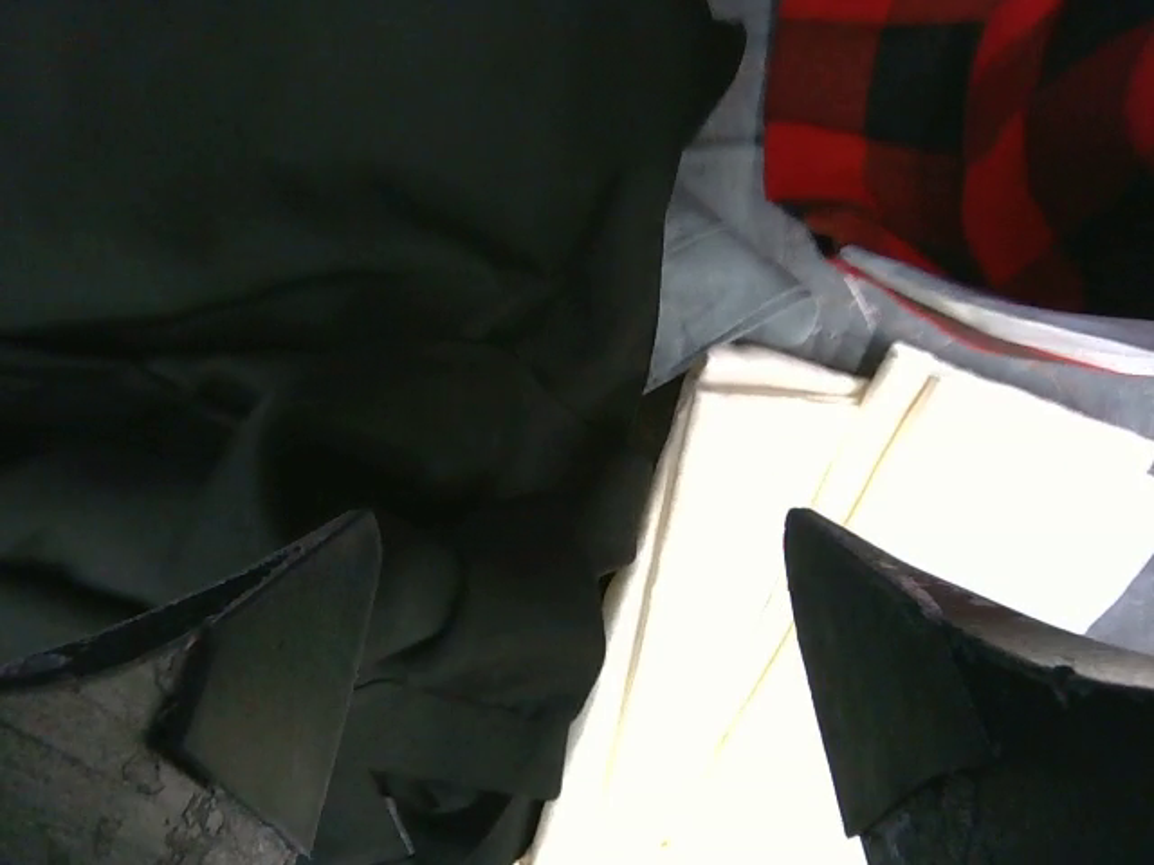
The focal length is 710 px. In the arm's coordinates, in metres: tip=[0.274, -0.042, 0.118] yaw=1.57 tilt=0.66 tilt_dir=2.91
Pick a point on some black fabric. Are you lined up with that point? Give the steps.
Black fabric: at (330, 251)
Spot straight below the gripper: (543, 448)
Gap right in the picture ~ -0.053 m
Gap up in the picture ~ 0.056 m
Picture right, in the arm's axes = (cos(yaw), sin(yaw)) = (cos(1.57), sin(1.57)) = (0.001, 1.000)
Picture up, in the arm's axes = (-sin(yaw), cos(yaw)) = (-1.000, 0.001)
Move = gap right * picture right + gap up * picture up = -0.053 * (0.001, 1.000) + 0.056 * (-1.000, 0.001) = (-0.056, -0.053) m
Target = tip + move = (0.274, -0.042) + (-0.056, -0.053) = (0.218, -0.095) m
Distance to move = sqrt((-0.056)**2 + (-0.053)**2) = 0.077 m
Lined up (within 0.02 m)? 0.077 >= 0.02, so no
